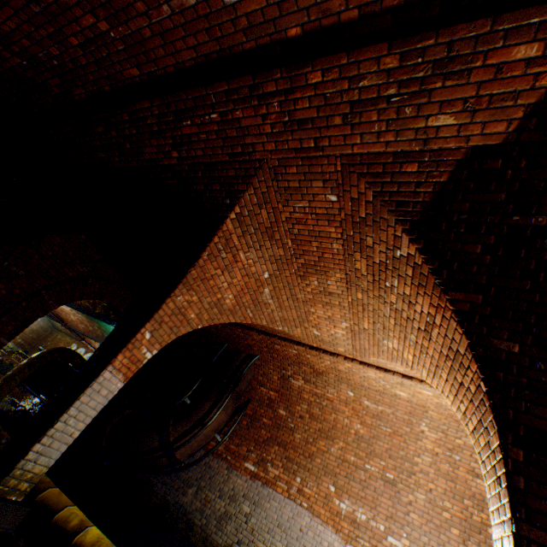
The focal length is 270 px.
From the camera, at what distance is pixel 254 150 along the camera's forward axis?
3.22 metres

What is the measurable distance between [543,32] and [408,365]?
12.4ft

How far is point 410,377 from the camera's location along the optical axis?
505cm

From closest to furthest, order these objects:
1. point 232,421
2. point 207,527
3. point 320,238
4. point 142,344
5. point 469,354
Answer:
point 469,354 → point 320,238 → point 142,344 → point 207,527 → point 232,421

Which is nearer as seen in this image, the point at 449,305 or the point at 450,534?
the point at 449,305

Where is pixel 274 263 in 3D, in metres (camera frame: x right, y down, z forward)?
(0.02, -0.16, 4.54)

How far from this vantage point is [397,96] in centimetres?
225

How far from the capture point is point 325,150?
2.83 meters

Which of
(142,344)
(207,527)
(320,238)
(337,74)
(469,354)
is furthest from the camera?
(207,527)

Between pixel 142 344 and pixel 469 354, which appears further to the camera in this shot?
pixel 142 344

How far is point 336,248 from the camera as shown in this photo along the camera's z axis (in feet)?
12.5

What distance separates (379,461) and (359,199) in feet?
19.9

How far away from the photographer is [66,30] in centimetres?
305

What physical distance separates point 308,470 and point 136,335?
5353 millimetres

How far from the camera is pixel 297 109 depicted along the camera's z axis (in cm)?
268

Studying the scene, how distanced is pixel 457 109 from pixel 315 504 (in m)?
7.59

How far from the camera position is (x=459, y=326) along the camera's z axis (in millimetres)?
2619

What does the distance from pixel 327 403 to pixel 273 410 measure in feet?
5.28

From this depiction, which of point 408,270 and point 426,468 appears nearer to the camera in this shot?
point 408,270

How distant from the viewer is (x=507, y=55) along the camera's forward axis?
1.83 m

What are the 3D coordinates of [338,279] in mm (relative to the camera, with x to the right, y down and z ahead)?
(995, 86, 4219)

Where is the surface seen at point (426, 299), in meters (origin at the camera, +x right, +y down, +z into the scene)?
(1.69, 0.29, 3.03)

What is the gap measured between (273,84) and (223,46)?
63cm
